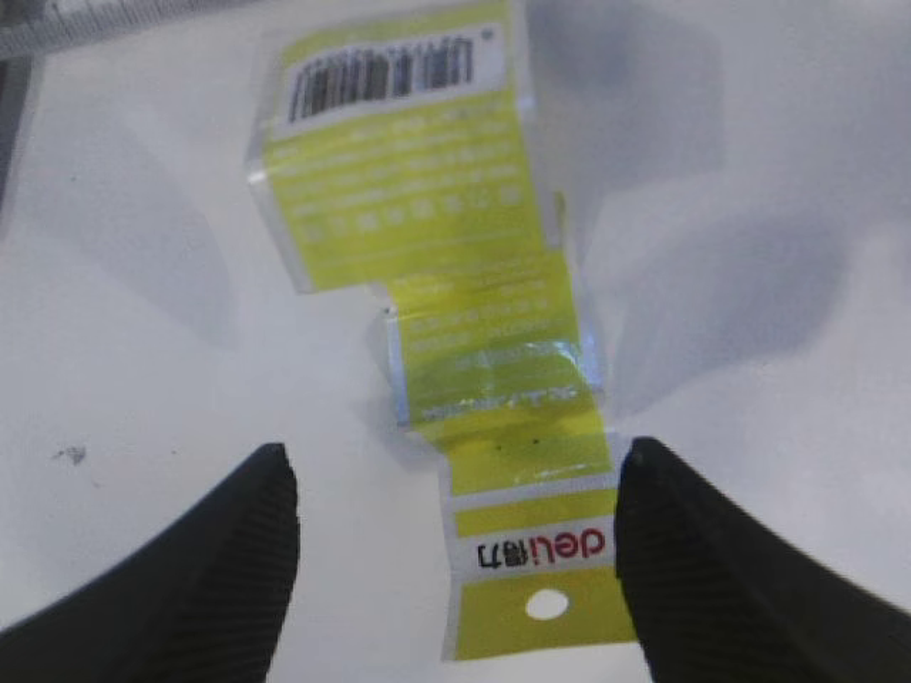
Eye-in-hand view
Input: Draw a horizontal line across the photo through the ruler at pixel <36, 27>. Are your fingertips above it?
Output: no
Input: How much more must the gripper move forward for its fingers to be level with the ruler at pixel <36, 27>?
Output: approximately 23 mm
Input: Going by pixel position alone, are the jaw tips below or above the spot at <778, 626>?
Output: above
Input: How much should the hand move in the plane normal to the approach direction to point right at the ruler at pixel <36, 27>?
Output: left by 65 mm; up by 69 mm
